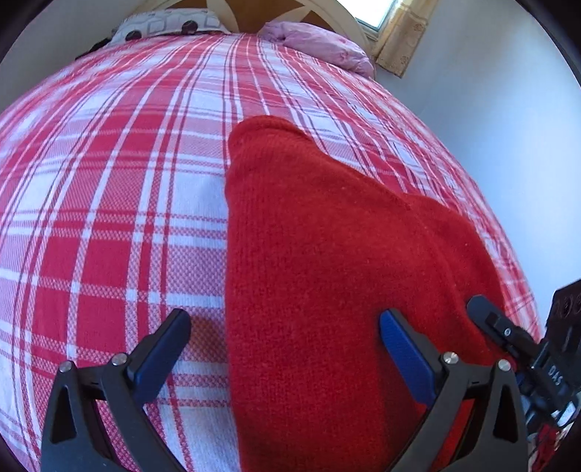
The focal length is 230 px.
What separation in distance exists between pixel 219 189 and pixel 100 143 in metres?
0.142

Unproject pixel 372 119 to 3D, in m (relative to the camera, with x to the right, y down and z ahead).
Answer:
(0.187, -0.265, 0.442)

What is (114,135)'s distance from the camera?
159 mm

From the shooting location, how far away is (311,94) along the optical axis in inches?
15.79

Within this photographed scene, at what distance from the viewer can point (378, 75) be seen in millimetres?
1362

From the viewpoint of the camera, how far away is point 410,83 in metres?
1.380

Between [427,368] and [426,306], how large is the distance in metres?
0.061

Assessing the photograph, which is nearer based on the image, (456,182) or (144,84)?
(144,84)

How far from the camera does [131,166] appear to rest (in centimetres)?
14.6

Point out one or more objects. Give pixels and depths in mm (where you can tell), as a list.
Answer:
- red knitted garment (326, 252): 109 mm
- pale wall (511, 141)
- pink pillow (319, 45)
- red-and-white plaid bedspread (105, 215): 117 mm
- patterned grey pillow (167, 23)

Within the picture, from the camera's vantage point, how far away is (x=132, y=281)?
104 mm

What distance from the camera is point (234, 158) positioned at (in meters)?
0.144

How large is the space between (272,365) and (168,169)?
0.524 feet

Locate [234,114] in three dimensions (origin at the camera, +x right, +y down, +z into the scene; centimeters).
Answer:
(-6.5, -14.7, 24.0)

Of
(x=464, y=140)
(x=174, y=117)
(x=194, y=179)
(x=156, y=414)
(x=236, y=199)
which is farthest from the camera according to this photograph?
(x=464, y=140)

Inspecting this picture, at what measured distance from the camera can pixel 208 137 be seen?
0.197 metres

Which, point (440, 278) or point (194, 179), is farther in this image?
point (194, 179)
